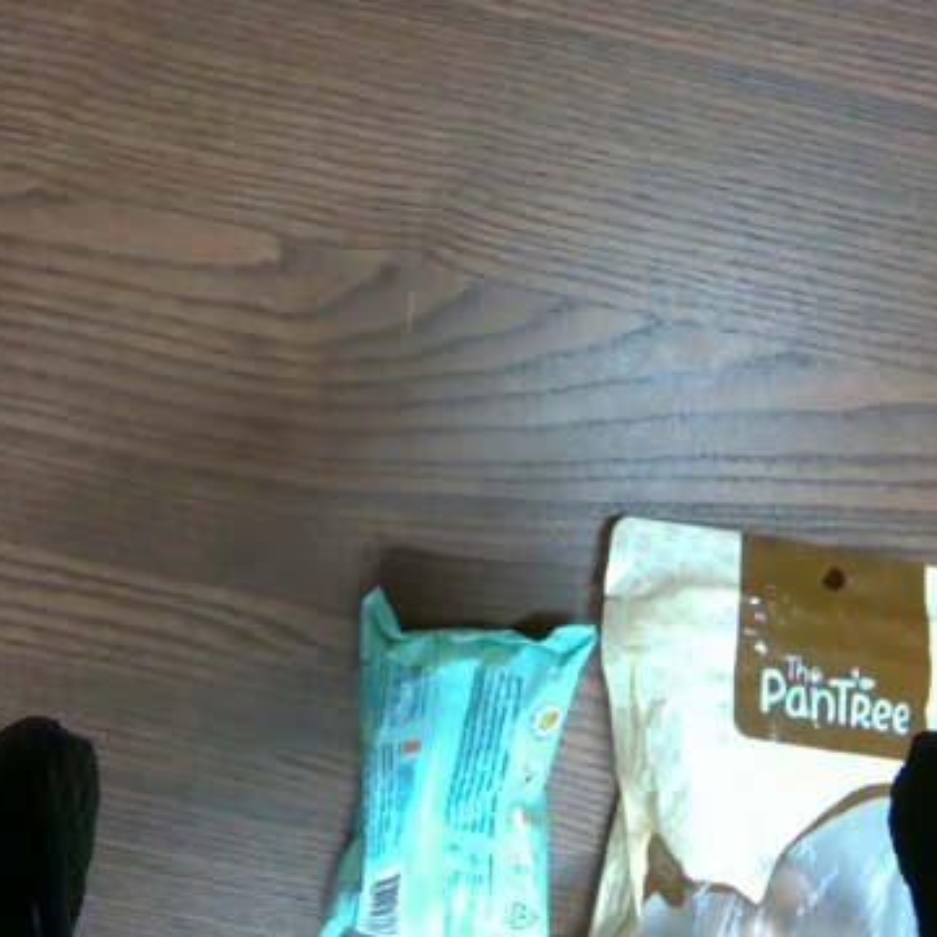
how far do I still have to push forward to be even with the PanTree pouch at x=792, y=651 -> 15.0cm
how far from the teal packet are the gripper tips right now -> 17.5cm
So is the PanTree pouch at x=792, y=651 left of the fingers, or right of them? -> right
